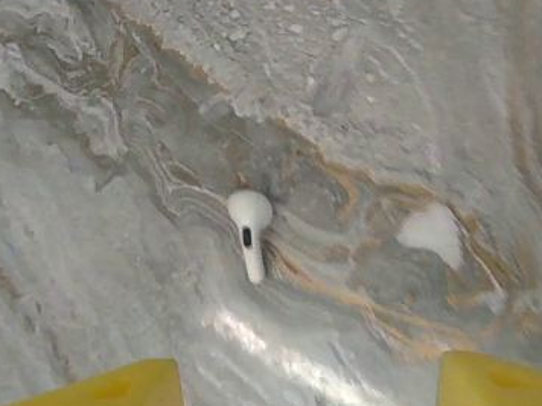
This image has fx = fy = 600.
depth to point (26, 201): 263mm
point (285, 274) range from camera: 213mm
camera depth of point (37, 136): 256mm
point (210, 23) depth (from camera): 214mm
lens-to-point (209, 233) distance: 225mm
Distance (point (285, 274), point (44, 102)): 127mm
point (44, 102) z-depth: 252mm
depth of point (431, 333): 193mm
